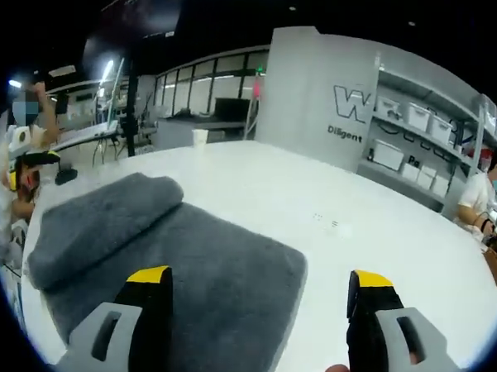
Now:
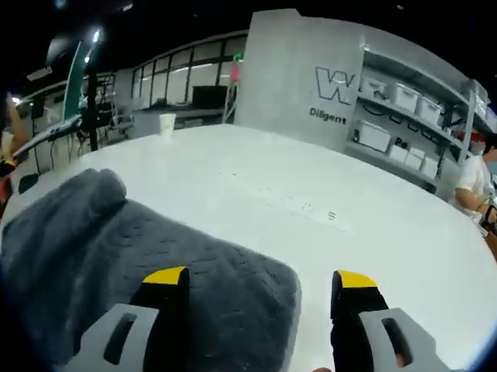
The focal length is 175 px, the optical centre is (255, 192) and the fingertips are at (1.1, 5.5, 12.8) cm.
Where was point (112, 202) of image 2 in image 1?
[173, 204]
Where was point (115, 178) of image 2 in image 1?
[175, 185]
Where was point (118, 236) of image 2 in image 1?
[182, 228]
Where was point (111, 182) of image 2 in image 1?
[173, 188]
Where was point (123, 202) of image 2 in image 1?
[180, 205]
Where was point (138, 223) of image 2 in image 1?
[196, 220]
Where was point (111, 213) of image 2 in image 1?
[170, 212]
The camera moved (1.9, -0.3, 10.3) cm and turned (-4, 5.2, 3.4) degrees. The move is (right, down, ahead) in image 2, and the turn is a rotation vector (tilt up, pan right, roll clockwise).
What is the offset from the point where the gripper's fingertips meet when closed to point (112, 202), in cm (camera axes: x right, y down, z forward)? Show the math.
Match in image 1: (173, 204)
Lens distortion: too large to triangulate
Estimated depth ≈ 18.1 cm
Right of the camera ≈ -19.5 cm
Down from the camera ≈ 1.4 cm
From the fingertips = (right, down, depth) − fingertips = (-19.5, 1.4, 18.1) − (1.1, 5.5, 12.8) = (-20.6, -4.1, 5.3) cm
Between the fingers? no
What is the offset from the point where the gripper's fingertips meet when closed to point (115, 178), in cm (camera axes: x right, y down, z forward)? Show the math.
Match in image 1: (175, 185)
Lens distortion: too large to triangulate
Estimated depth ≈ 18.3 cm
Right of the camera ≈ -19.2 cm
Down from the camera ≈ -2.0 cm
From the fingertips = (right, down, depth) − fingertips = (-19.2, -2.0, 18.3) − (1.1, 5.5, 12.8) = (-20.3, -7.5, 5.5) cm
Between the fingers? no
